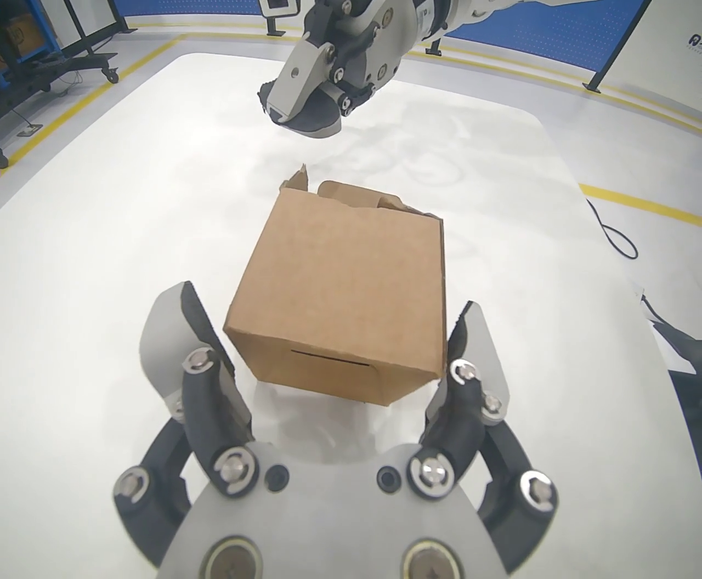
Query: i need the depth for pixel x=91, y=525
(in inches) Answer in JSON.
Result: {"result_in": 4.3}
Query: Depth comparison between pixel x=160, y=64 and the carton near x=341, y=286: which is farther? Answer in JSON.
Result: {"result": "pixel x=160, y=64"}
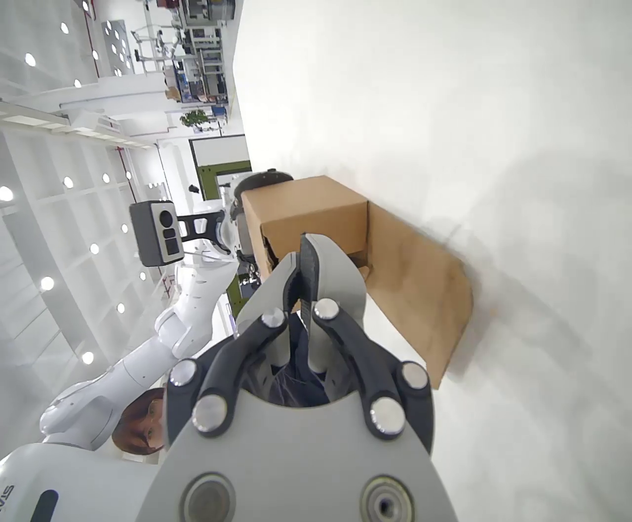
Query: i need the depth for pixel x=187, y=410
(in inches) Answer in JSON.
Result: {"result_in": 2.3}
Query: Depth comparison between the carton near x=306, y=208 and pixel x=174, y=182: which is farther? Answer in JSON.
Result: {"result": "pixel x=174, y=182"}
